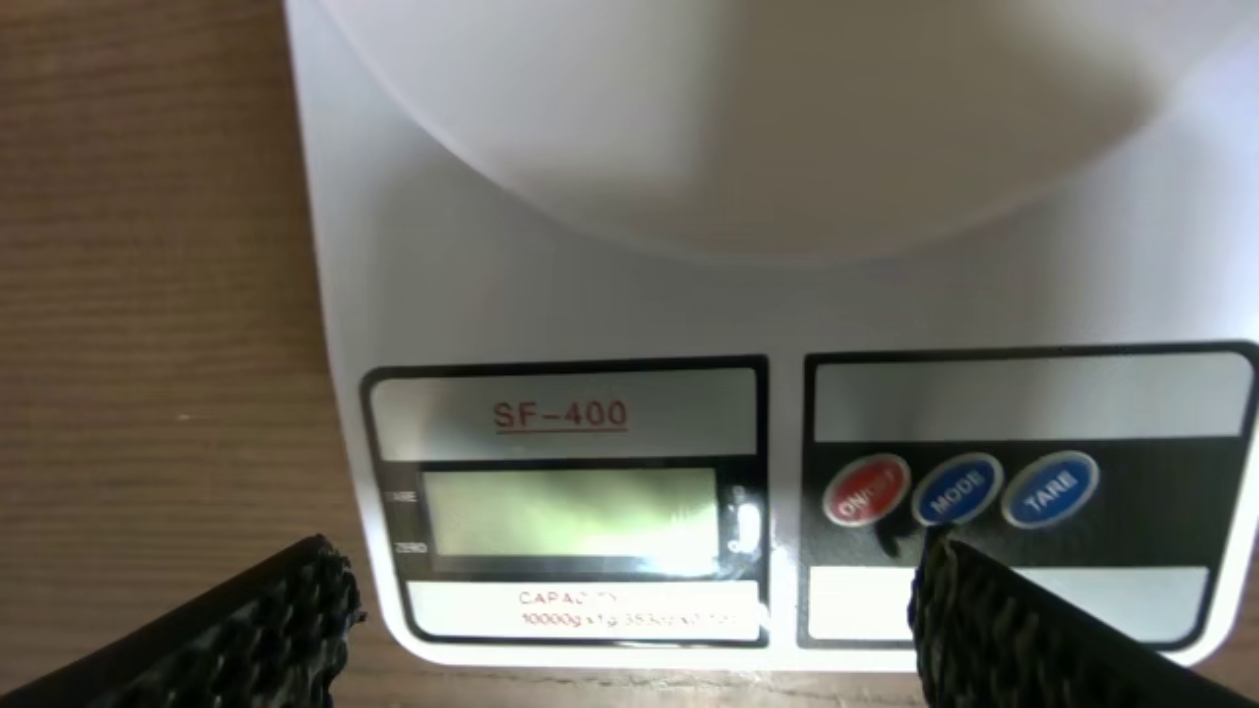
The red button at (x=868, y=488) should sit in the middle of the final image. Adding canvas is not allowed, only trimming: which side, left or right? left
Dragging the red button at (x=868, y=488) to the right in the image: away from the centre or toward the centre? away from the centre
